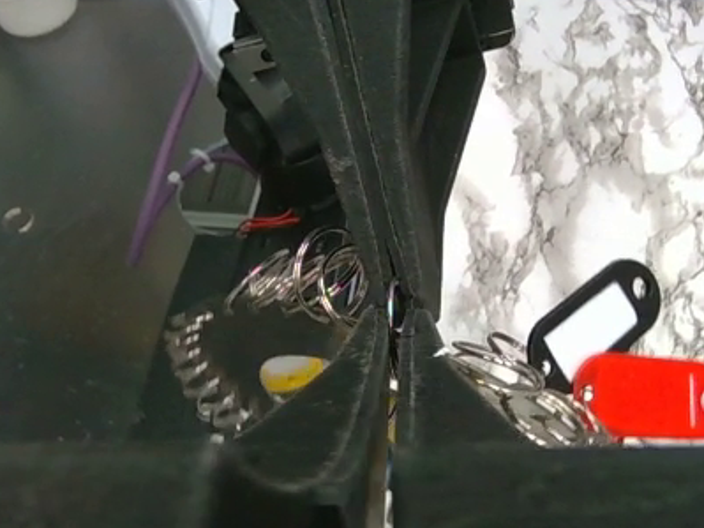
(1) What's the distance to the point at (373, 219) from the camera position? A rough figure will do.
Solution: Roughly 14 cm.
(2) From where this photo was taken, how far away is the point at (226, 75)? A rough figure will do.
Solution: Roughly 43 cm.
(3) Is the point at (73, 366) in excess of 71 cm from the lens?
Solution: No.
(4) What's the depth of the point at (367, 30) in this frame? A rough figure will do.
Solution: Roughly 13 cm.
